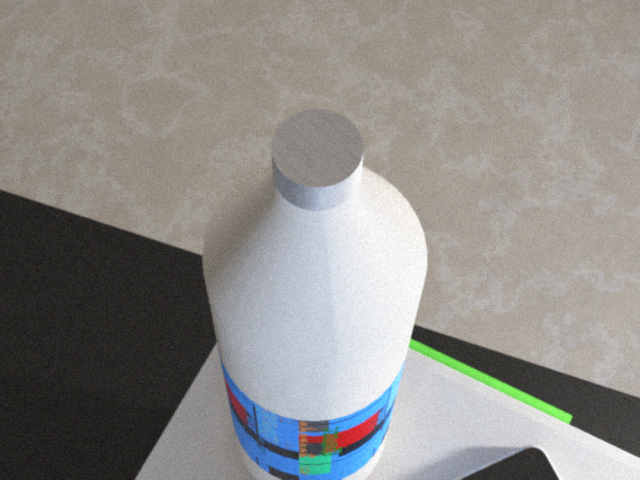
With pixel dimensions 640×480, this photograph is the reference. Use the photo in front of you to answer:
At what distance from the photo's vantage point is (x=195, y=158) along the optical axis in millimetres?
1886

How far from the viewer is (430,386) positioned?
634mm

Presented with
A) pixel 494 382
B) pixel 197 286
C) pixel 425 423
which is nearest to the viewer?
pixel 425 423

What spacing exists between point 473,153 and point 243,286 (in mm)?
1551

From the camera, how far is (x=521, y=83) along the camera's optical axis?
196.9cm

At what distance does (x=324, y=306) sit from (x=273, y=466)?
7.70 inches

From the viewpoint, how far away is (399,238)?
0.391 meters

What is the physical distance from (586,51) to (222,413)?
155.9 cm

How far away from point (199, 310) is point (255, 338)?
0.635 m

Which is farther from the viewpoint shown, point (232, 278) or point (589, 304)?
point (589, 304)

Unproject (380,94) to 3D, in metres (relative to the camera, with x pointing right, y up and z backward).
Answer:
(0.112, 0.268, -1.954)

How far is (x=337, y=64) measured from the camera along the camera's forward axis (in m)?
1.983

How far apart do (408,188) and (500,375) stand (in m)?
0.894

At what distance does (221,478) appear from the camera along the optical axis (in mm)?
608

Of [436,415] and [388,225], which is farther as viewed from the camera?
[436,415]

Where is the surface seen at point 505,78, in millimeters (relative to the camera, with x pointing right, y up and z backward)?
(346, 301, -1974)

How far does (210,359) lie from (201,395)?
23mm

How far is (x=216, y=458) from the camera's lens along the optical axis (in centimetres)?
61.3

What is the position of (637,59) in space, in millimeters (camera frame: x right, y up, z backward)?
(599, 341, -1998)

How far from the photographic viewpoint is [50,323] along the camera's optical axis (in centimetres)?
101.5

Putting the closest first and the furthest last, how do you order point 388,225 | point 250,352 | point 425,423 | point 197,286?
point 388,225
point 250,352
point 425,423
point 197,286

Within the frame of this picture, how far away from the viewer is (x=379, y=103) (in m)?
1.945

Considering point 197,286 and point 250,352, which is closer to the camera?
point 250,352
